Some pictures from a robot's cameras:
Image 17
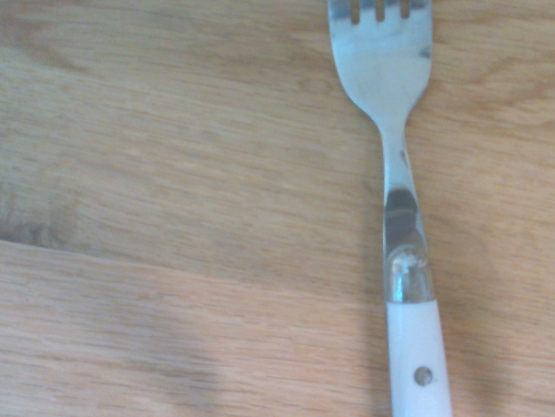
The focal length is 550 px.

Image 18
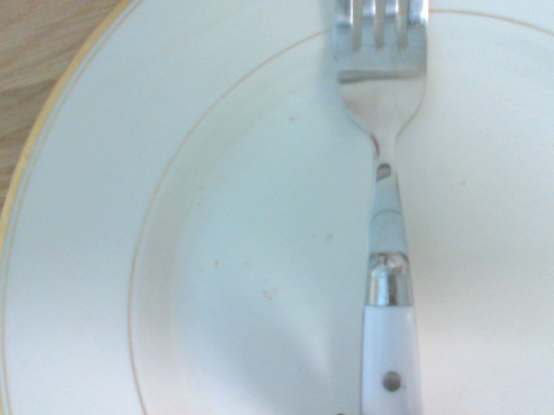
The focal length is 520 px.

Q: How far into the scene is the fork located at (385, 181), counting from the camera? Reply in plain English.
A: The fork located at (385, 181) sits about 15.2 centimeters away.
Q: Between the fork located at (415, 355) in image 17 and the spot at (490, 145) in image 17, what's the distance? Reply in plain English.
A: Approximately 6.0 centimeters.
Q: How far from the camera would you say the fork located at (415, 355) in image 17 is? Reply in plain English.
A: The depth is 14.1 centimeters.
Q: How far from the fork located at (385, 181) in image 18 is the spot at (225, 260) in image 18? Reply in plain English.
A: About 5.5 centimeters.
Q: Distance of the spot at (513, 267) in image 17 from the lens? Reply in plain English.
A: Roughly 15.2 centimeters.
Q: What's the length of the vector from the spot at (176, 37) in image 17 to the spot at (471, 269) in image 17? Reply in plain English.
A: Approximately 10.3 centimeters.
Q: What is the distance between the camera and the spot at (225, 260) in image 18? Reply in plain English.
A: Around 16.4 centimeters.
